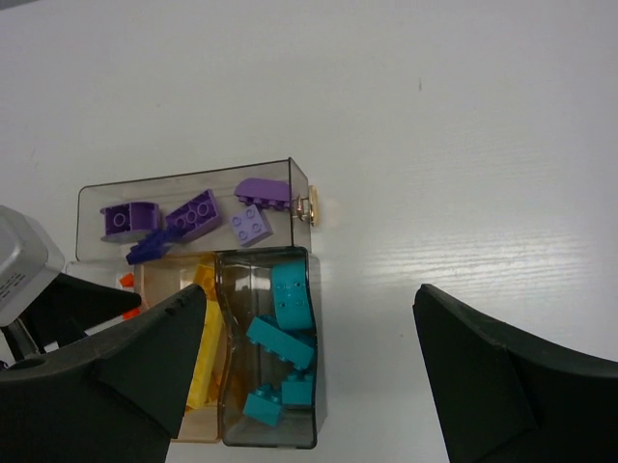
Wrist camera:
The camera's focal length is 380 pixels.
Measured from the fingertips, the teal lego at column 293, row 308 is 19.1 cm away.
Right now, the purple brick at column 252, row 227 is 23.3 cm from the gripper tips.
